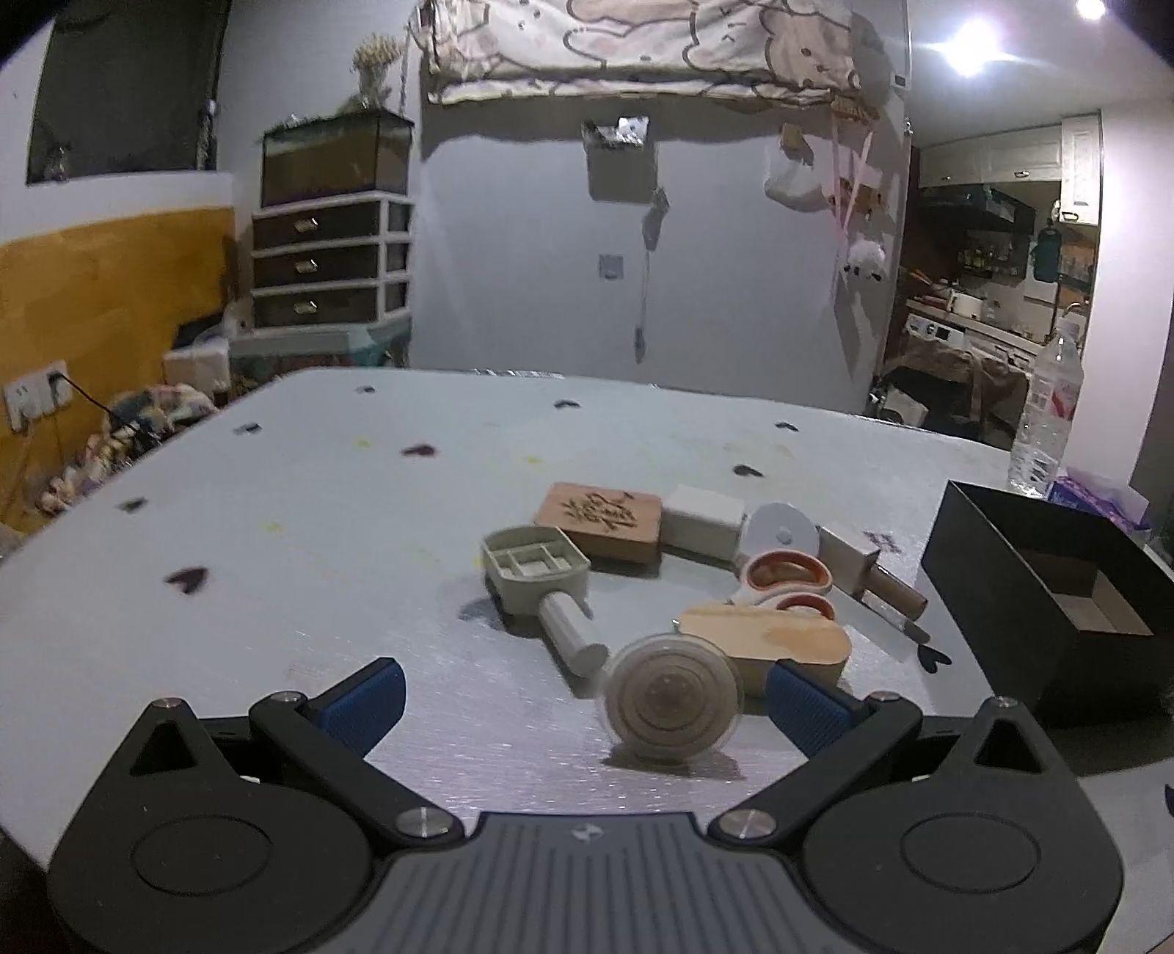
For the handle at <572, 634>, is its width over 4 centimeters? No
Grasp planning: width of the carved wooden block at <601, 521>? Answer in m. 0.076
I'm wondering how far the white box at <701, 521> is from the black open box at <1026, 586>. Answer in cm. 19.9
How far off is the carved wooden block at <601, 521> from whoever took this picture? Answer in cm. 33.1
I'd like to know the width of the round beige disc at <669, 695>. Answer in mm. 53
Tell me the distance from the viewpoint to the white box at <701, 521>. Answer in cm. 33.1
